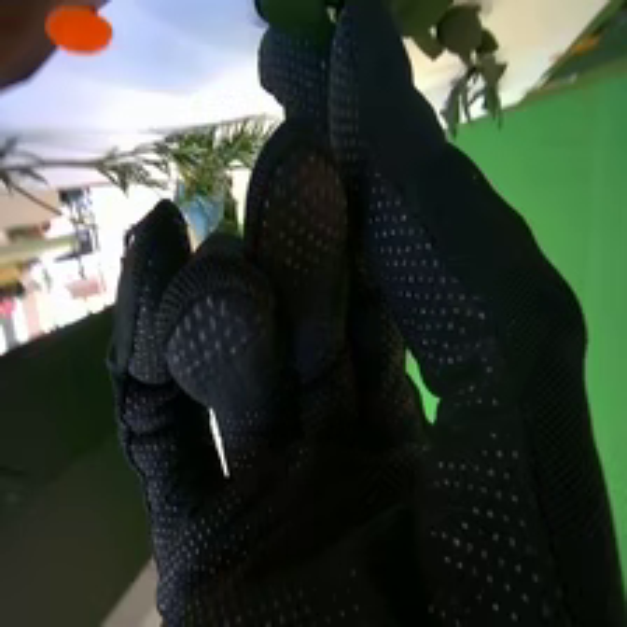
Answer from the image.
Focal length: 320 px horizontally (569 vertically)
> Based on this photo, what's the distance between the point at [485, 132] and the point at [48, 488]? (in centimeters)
About 102.2 cm apart.
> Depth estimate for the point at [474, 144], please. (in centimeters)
Close to 77.9 cm.
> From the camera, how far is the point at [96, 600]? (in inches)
24.5 in.
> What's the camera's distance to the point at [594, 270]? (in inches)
I'd estimate 27.8 in.
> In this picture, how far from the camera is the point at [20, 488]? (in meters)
About 0.557 m.
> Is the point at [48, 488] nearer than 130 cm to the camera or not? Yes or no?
Yes.
